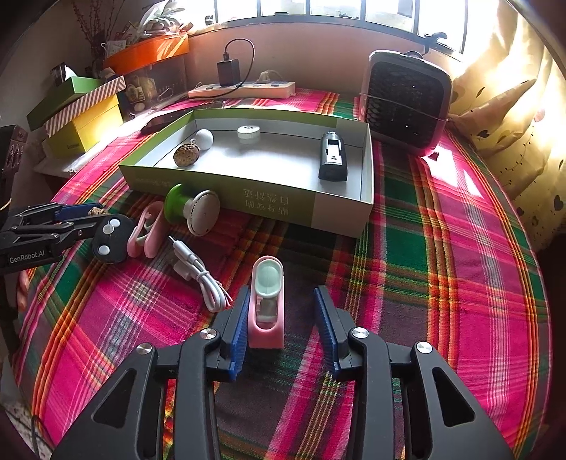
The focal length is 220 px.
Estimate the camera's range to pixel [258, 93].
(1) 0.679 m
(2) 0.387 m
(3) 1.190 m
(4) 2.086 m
2
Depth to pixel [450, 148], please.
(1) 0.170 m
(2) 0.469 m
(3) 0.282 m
3
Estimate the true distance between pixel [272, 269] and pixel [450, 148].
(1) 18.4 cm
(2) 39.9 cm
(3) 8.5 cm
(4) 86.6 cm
2
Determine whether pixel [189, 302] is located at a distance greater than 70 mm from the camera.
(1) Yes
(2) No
1
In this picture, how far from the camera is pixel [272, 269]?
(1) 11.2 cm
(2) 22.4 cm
1
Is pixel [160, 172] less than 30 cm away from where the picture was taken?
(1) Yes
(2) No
1
